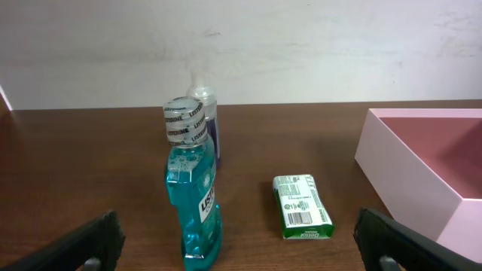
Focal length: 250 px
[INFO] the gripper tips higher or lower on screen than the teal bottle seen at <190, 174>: lower
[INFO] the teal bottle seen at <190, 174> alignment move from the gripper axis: 0.039 m to the left, 0.037 m down
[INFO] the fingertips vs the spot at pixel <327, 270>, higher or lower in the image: higher
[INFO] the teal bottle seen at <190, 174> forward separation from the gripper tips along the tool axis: 0.085 m
